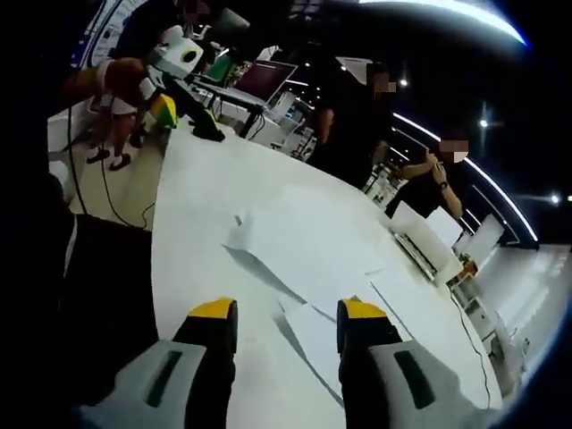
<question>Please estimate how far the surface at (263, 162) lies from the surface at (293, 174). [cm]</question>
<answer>11.1 cm</answer>
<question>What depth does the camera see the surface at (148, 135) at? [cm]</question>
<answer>182.0 cm</answer>
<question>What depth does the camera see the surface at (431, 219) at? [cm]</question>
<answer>81.6 cm</answer>
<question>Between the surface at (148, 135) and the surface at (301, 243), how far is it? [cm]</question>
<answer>264.3 cm</answer>
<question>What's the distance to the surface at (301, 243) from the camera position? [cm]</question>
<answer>29.9 cm</answer>
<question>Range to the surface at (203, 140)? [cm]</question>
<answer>44.0 cm</answer>
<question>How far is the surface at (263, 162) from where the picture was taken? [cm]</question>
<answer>53.5 cm</answer>
